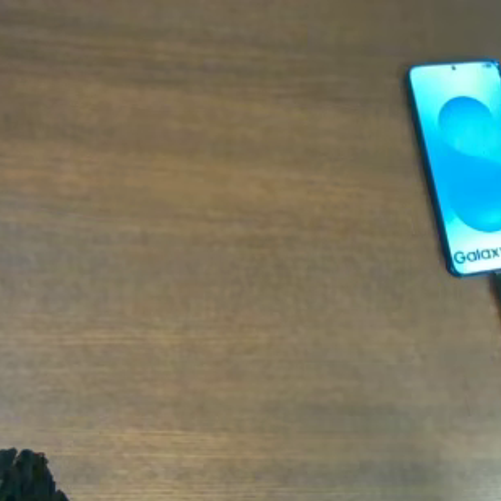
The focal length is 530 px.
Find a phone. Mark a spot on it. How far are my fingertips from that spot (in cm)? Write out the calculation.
Where the fingertips would meet: pixel (303, 481), depth ≈ 9.5 cm
Phone: pixel (487, 212), depth ≈ 37.1 cm
Forward = object depth − fingertip depth = 37.1 − 9.5 = 27.6 cm
Right of the fingertips ≈ 12.7 cm
Down from the fingertips ≈ -9.1 cm
Straight-line distance = √(forward² + right² + down²) = √(27.6² + 12.7² + (-9.1)²) = 31.7 cm
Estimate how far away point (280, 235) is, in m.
0.346
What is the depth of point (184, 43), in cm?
35.6
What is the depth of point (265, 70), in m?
0.364
